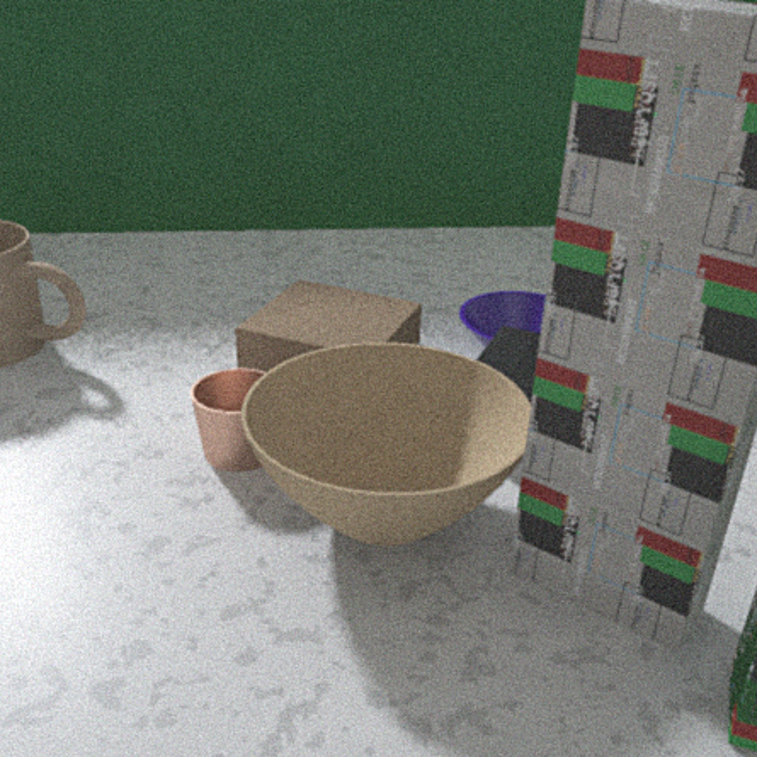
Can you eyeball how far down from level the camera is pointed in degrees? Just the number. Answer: 29
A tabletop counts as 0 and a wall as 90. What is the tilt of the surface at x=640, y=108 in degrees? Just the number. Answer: 90
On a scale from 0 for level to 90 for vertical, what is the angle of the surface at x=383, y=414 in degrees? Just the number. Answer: 53
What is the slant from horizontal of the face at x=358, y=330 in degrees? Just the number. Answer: 0
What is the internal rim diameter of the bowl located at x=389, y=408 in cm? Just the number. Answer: 13.3
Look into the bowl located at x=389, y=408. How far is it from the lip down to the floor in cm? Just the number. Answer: 6.0
